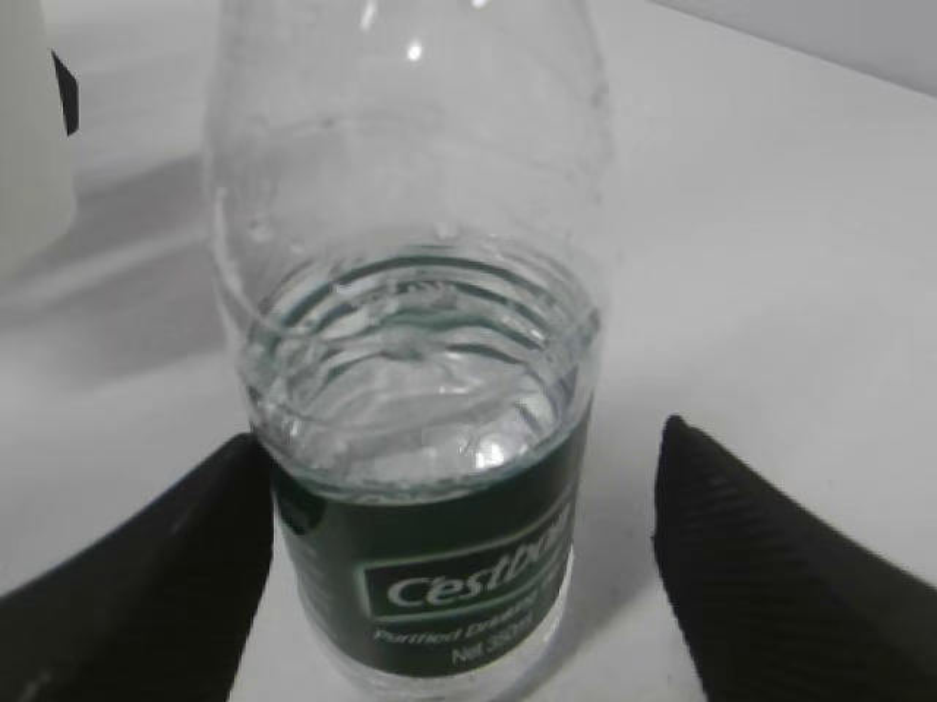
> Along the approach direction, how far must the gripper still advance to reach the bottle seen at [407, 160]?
Approx. 24.5 cm.
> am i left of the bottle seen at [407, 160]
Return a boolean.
False
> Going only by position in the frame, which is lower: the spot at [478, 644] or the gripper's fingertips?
The spot at [478, 644].
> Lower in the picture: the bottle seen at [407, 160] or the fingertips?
The fingertips.
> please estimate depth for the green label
Approx. 10.9 cm.
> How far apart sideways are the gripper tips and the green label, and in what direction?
Left by 0.6 cm.
